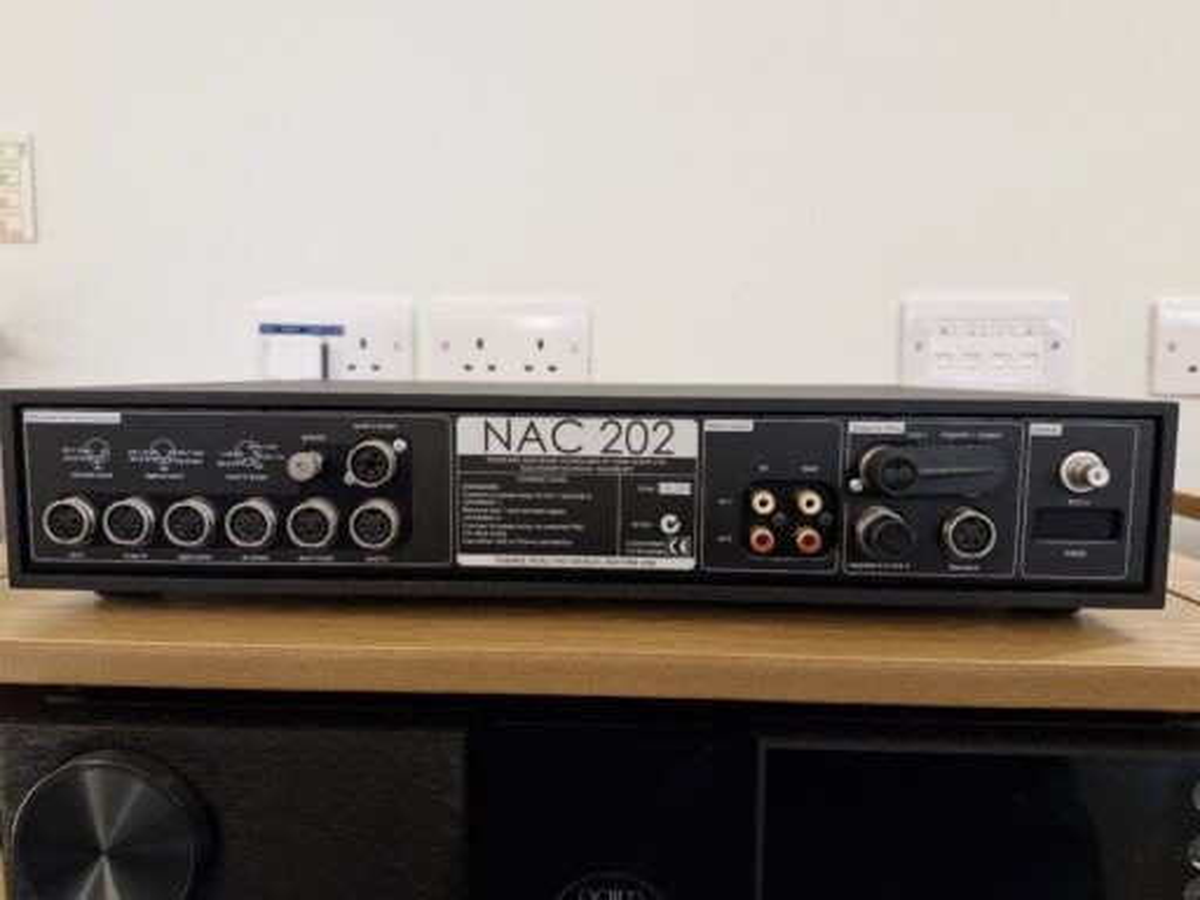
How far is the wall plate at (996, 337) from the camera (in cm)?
71.7
